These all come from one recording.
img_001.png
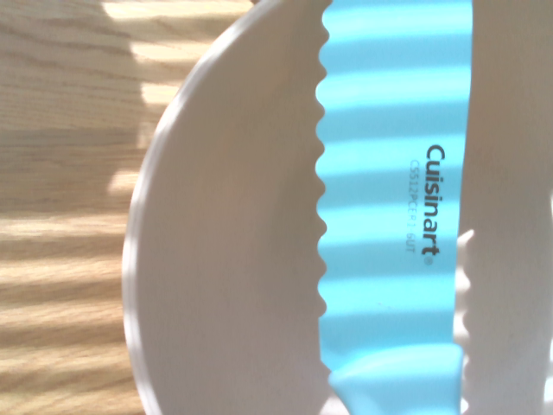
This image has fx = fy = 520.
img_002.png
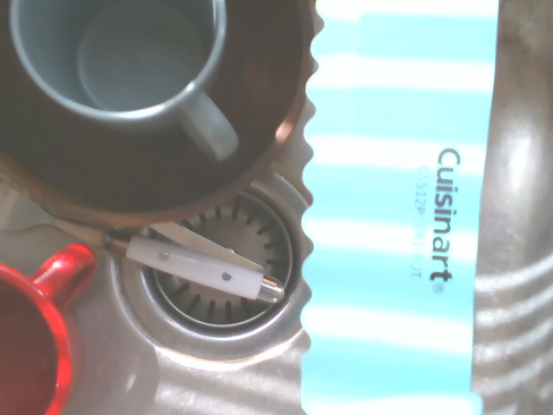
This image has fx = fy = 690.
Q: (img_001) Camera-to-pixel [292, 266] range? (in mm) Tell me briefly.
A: Somewhere near 224 millimetres.
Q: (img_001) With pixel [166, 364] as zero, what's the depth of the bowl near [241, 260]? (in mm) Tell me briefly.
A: Roughly 54 millimetres farther from the camera.
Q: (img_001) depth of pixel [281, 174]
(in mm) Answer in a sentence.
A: It's 216 millimetres away.
